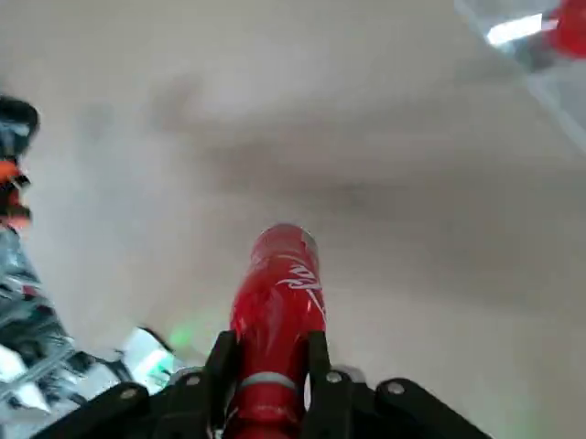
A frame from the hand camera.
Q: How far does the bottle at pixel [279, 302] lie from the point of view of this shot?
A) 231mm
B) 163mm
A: B) 163mm
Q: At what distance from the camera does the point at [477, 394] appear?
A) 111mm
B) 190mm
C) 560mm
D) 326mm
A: C) 560mm
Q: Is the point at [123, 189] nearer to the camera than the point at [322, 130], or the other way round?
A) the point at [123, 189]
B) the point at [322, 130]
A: B) the point at [322, 130]
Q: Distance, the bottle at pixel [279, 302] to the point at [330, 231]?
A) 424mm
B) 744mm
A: A) 424mm
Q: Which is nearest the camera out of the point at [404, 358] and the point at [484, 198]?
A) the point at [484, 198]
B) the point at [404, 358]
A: A) the point at [484, 198]
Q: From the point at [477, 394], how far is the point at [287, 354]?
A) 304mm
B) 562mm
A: B) 562mm
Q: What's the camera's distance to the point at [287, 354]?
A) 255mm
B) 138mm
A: B) 138mm
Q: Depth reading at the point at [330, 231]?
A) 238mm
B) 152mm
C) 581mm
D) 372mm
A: C) 581mm
